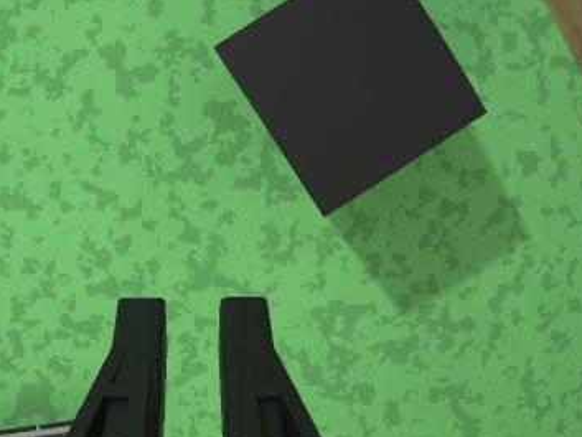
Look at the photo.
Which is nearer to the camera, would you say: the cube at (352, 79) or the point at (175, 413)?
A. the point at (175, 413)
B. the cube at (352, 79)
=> B
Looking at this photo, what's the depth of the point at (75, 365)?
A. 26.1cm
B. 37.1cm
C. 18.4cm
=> C
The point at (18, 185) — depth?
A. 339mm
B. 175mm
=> B
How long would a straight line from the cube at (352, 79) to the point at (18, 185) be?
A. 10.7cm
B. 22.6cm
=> A
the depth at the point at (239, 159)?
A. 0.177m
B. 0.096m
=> A
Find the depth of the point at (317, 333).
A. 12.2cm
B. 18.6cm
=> B
